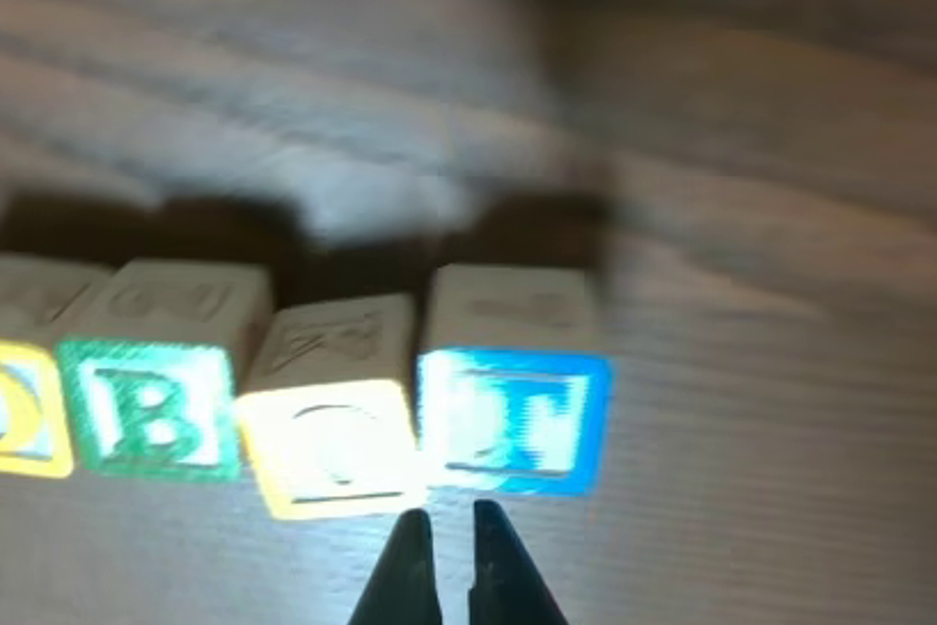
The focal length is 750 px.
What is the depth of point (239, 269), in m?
0.148
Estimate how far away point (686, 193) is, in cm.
13.5
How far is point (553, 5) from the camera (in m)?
0.122
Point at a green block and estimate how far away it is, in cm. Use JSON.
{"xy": [150, 390], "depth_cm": 12.8}
